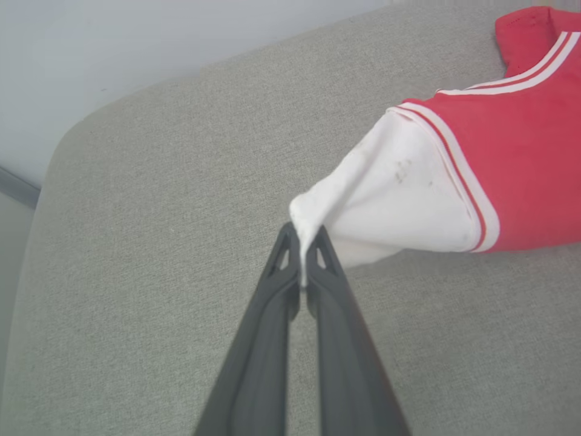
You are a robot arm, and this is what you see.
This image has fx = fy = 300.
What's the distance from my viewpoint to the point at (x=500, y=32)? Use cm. about 29.2 centimetres
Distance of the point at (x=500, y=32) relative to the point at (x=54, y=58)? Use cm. about 69.0 centimetres
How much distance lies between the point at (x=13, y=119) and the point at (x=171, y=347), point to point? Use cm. about 65.8 centimetres
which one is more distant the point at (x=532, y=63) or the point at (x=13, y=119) the point at (x=13, y=119)
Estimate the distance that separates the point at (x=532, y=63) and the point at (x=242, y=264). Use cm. about 33.1 centimetres
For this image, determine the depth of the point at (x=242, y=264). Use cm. about 26.6 centimetres
